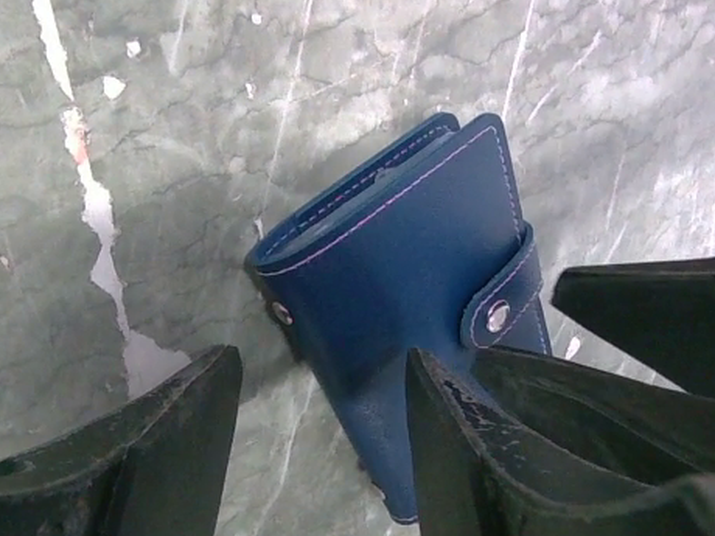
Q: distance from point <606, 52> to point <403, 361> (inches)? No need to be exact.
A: Somewhere around 5 inches.
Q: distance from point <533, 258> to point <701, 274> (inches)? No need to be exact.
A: Somewhere around 2 inches.
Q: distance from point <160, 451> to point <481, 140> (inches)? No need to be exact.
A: Somewhere around 4 inches.
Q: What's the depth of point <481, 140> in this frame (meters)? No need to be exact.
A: Somewhere near 0.16 meters.
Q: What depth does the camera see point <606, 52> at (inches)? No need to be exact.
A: 9 inches, roughly.
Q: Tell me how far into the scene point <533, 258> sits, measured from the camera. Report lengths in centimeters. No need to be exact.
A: The depth is 18 centimeters.
